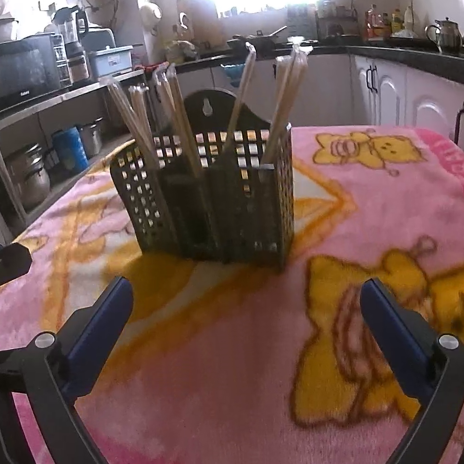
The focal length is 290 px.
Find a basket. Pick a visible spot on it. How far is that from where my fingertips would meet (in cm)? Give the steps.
Where the fingertips would meet: pixel (249, 281), depth ≈ 12.9 cm
Basket: pixel (235, 212), depth ≈ 25.3 cm
Forward = object depth - fingertip depth = 25.3 - 12.9 = 12.4 cm
Right of the fingertips ≈ -1.2 cm
Down from the fingertips ≈ -2.7 cm
Distance = √(forward² + right² + down²) = √(12.4² + (-1.2)² + (-2.7)²) = 12.7 cm
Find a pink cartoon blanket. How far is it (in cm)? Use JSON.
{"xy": [250, 383], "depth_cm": 17.3}
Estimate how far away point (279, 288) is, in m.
0.249
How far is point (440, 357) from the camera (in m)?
0.057
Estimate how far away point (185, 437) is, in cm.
13.8
